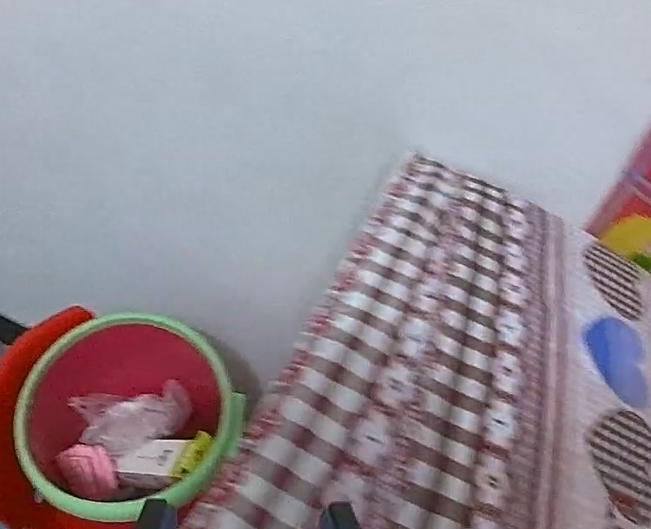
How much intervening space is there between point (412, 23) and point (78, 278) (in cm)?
63.6

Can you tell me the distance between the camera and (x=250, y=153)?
1.768ft

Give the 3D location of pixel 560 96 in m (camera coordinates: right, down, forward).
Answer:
(0.194, -0.145, 0.396)

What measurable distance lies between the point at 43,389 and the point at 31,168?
1.031 ft

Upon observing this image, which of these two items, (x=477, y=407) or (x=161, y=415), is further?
(x=161, y=415)

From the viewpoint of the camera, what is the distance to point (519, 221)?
42.8cm

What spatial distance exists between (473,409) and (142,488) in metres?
0.47

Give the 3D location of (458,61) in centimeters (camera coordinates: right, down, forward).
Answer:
(11.2, -17.0, 41.0)

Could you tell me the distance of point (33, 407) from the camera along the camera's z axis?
0.52 meters

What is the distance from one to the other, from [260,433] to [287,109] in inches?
13.16

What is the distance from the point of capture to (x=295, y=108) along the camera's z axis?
0.49m

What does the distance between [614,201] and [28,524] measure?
72.8cm

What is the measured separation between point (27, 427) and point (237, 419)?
23.1 centimetres

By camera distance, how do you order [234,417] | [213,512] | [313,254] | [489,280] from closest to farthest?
[213,512], [489,280], [234,417], [313,254]

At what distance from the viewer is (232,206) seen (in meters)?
0.59

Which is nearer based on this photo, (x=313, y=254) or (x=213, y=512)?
(x=213, y=512)

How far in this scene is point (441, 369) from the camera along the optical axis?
303mm

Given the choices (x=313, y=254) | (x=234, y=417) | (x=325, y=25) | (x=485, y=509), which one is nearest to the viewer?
(x=485, y=509)

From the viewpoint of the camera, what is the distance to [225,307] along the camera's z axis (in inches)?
28.06

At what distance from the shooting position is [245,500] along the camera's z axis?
222mm

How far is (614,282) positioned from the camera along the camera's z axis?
417mm

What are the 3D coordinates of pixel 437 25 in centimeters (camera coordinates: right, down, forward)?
(9.4, -19.6, 39.7)
